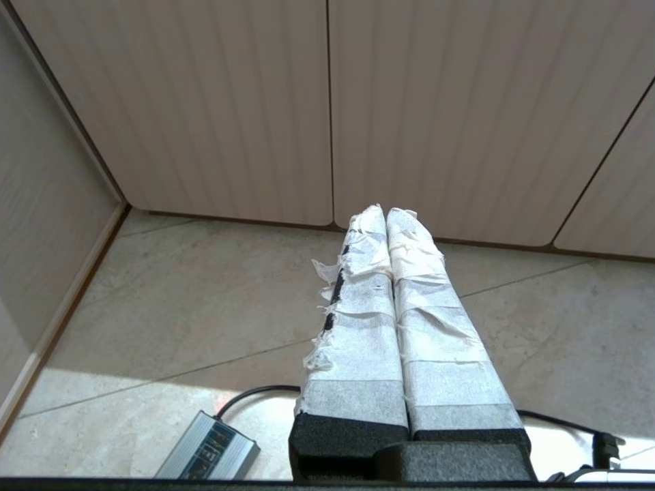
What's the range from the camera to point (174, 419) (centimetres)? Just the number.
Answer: 73.3
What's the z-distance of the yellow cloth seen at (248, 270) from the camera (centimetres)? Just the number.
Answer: can't see any yellow cloth
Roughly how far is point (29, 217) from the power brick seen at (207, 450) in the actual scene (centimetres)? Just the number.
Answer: 47.4
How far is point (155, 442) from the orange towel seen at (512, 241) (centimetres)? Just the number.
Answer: no orange towel in this image
